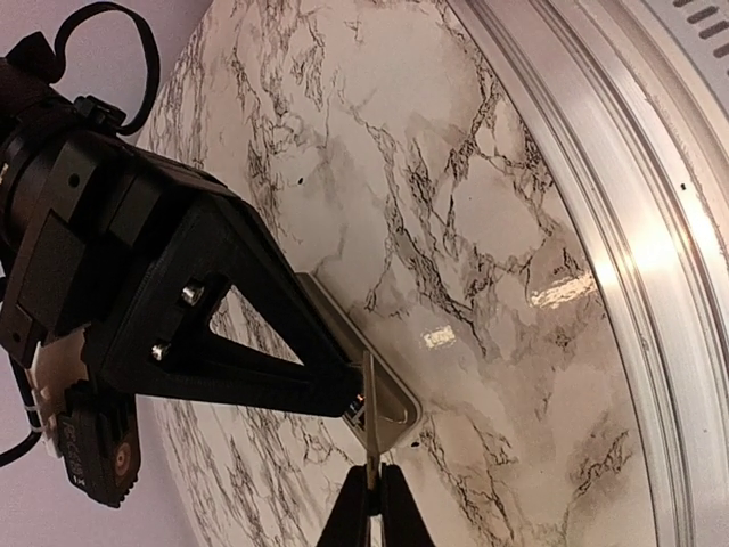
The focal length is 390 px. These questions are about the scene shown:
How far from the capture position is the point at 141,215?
0.254 feet

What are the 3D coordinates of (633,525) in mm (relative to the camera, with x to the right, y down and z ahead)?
(128, 119, 132)

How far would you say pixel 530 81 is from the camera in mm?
163

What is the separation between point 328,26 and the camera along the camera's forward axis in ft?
0.839

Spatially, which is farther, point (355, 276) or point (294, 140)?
point (294, 140)

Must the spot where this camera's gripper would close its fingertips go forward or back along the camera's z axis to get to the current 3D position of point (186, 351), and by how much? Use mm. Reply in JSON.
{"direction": "forward", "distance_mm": 18}

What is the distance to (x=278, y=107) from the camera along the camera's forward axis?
299 mm

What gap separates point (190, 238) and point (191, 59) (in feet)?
1.679

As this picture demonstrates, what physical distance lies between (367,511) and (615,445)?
137 mm

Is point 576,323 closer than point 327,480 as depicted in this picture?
Yes

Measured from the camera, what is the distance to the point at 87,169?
0.217 feet

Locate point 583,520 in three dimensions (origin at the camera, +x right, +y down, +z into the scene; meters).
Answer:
(0.108, 0.121, 0.150)

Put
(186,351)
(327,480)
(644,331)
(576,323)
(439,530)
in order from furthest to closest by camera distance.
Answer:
(327,480) → (439,530) → (576,323) → (644,331) → (186,351)

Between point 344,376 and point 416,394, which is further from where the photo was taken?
point 416,394

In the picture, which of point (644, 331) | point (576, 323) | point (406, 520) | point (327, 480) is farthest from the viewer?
point (327, 480)

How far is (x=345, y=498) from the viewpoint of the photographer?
74 millimetres

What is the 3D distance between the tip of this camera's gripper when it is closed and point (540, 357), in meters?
0.111

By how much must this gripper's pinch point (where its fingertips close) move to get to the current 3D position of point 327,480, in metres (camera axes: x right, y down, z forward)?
(-0.036, 0.105, 0.184)

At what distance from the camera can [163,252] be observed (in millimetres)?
90

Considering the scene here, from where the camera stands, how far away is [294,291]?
113mm

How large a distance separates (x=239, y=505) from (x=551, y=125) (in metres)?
0.483

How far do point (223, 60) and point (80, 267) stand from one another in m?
0.409

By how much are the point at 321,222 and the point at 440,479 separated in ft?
0.610

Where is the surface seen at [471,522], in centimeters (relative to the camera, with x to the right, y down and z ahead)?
(5.9, 14.4, 19.4)

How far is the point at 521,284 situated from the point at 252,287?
4.99 inches

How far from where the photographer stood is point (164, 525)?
545mm

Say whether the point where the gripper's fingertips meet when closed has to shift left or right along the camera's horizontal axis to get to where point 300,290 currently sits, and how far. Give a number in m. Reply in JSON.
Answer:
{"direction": "left", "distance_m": 0.023}
